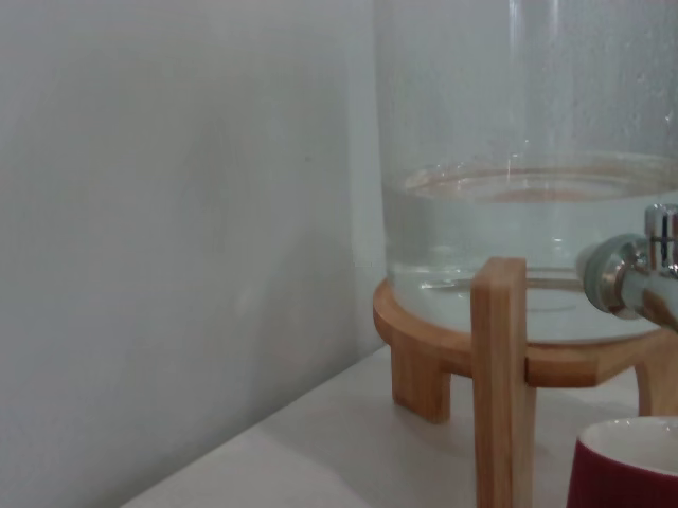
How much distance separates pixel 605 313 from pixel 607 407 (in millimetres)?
170

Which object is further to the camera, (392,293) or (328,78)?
(328,78)

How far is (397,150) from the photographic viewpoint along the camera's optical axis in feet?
1.02

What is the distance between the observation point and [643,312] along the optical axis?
0.24 m

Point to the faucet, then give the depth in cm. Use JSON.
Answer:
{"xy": [636, 282], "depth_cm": 23.8}

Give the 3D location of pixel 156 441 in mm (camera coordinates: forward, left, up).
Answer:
(372, 100, -106)

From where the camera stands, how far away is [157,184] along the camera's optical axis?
34.9 cm

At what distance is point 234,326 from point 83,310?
10.3cm

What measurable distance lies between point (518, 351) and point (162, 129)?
0.714 feet

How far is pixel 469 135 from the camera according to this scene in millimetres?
293

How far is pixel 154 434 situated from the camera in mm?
370

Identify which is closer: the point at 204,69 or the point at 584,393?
the point at 204,69

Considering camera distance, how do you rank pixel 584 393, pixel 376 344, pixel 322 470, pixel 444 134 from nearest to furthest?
pixel 444 134, pixel 322 470, pixel 584 393, pixel 376 344

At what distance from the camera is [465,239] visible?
27.4 centimetres

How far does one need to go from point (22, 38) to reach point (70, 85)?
28mm

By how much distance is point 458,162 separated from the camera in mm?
296

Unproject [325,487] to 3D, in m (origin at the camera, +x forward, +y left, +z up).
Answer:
(0.347, 0.003, -0.124)

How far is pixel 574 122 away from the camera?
27.1 cm
